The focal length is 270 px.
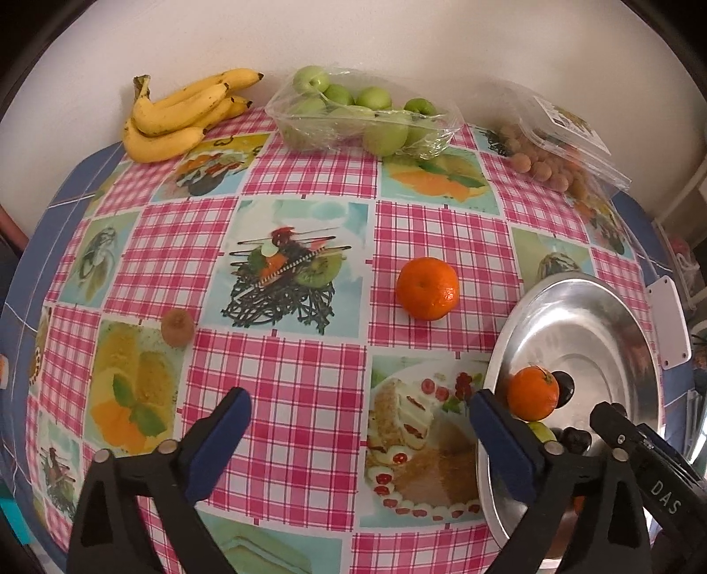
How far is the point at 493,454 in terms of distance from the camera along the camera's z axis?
0.080m

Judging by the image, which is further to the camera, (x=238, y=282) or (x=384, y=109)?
(x=384, y=109)

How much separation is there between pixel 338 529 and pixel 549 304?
215mm

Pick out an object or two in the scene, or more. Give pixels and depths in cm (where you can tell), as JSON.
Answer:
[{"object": "loose tangerine", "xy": [427, 288], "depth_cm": 15.3}, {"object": "small brown fruit", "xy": [177, 326], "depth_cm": 15.0}, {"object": "steel bowl", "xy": [619, 309]}]

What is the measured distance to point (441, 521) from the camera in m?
0.130

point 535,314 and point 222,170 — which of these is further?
point 222,170

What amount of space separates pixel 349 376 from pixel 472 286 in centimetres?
11.2

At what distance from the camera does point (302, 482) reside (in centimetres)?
13.8

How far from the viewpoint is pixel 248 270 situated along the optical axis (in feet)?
0.622

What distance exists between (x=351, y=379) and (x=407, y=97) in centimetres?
33.2

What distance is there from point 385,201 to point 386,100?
0.494 feet

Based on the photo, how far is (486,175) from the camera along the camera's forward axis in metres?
0.245

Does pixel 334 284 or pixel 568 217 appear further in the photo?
pixel 568 217

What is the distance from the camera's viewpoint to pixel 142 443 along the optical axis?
0.443 feet

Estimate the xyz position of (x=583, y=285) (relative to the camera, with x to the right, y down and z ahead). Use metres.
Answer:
(0.184, -0.021, 0.165)

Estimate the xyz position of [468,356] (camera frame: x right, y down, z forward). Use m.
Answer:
(0.075, 0.031, 0.172)

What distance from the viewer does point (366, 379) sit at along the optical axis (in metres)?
0.164

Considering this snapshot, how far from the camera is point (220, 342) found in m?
0.169
